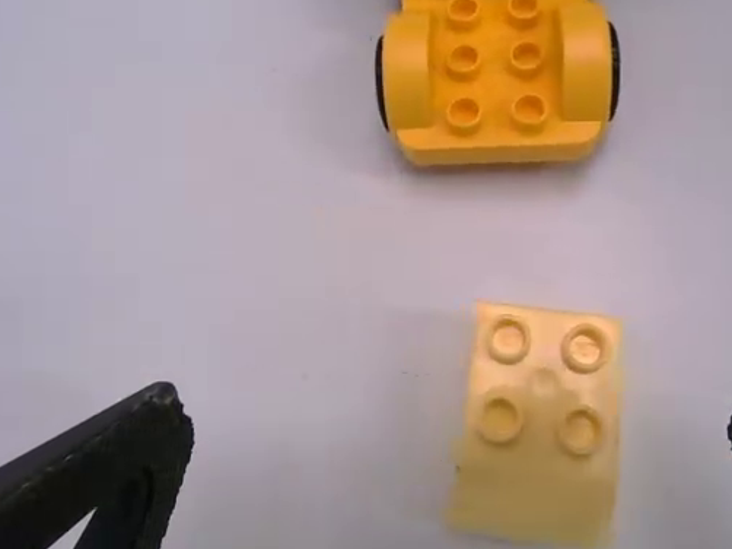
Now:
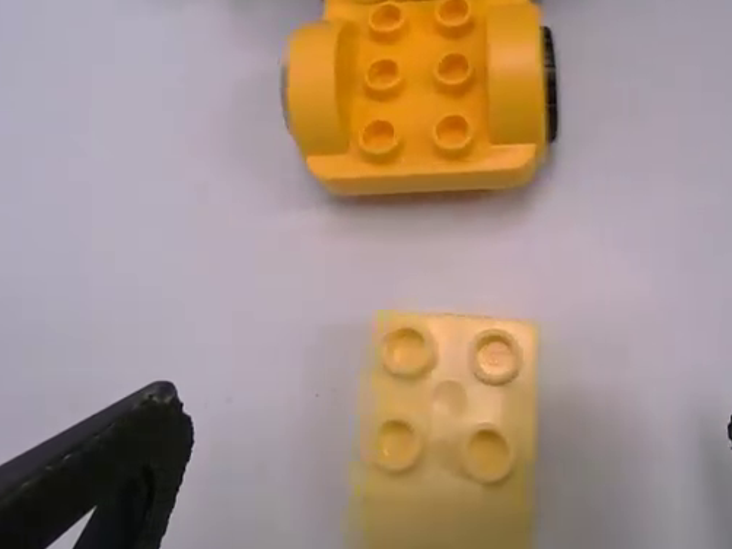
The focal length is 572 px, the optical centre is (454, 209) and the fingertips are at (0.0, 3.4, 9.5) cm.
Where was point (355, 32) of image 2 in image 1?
[436, 21]
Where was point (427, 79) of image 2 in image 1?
[503, 63]
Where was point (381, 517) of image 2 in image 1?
[485, 483]
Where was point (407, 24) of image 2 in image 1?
[481, 15]
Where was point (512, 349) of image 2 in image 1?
[600, 342]
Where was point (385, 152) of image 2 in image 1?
[470, 126]
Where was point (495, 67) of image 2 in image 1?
[569, 56]
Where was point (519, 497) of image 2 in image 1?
[609, 469]
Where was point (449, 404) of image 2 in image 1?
[545, 387]
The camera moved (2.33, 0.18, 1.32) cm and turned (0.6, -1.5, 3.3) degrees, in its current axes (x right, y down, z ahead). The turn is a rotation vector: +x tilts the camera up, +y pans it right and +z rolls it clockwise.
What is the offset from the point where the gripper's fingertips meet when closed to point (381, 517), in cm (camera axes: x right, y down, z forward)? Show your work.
In image 1: (485, 483)
Lens distortion: small
Without the rotation = (485, 483) rotated by (-0.6, 1.5, -3.3) degrees = (516, 488)
Parallax in x = 516 - 381 = 135 px
Pixels from centre = 516 - 454 = 62 px
Depth = (focal length * move right - pixels from centre * move ahead) / parallax = (572 * 2.33 - 62 * 1.32) / 135 = (1332.76 - 81.84) / 135 = 1250.92 / 135 = 9.3 cm
Right of the camera = (x - centre x) * depth / focal length = (381 - 454) * 9.3 / 572 = -1.2 cm
Down from the camera = (y - centre y) * depth / focal length = (517 - 209) * 9.3 / 572 = 5.0 cm
Offset = (right, down, depth) - fingertips = (-1.2, 5.0, 9.3) - (0.0, 3.4, 9.5) = (-1.2, 1.6, -0.2) cm
Between the fingers? maybe
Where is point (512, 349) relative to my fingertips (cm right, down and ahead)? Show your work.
In image 1: (600, 342)
Lens distortion: small
Without the rotation = (600, 342) rotated by (-0.6, 1.5, -3.3) degrees = (624, 340)
Parallax in x = 624 - 512 = 112 px
Pixels from centre = 624 - 454 = 170 px
Depth = (focal length * move right - pixels from centre * move ahead) / parallax = (572 * 2.33 - 170 * 1.32) / 112 = (1332.76 - 224.4) / 112 = 1108.36 / 112 = 9.9 cm
Right of the camera = (x - centre x) * depth / focal length = (512 - 454) * 9.9 / 572 = 1.0 cm
Down from the camera = (y - centre y) * depth / focal length = (349 - 209) * 9.9 / 572 = 2.4 cm
Offset = (right, down, depth) - fingertips = (1.0, 2.4, 9.9) - (0.0, 3.4, 9.5) = (1.0, -1.0, 0.4) cm
Between the fingers? maybe
